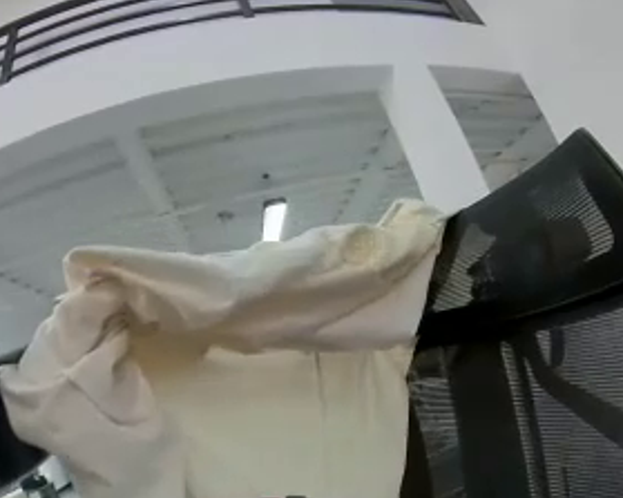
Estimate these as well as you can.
### Give me the range from the camera to the surface at (x=90, y=157). Report lengths in cm. Roughly is fine.
192 centimetres

### Which of the two, the surface at (x=108, y=211) or the surface at (x=43, y=112), is further from the camera?
the surface at (x=108, y=211)

### how much further back is the surface at (x=499, y=117) compared to the surface at (x=425, y=85)
Report lengths in cm. Roughly is fine.
115 centimetres

### Do you think the surface at (x=561, y=79) or the surface at (x=41, y=264) is closer to the camera?
the surface at (x=561, y=79)

### What is the direct line distance between the surface at (x=108, y=211) and the surface at (x=499, y=117)? Report lengths in cm. Roughly is fine.
346 centimetres

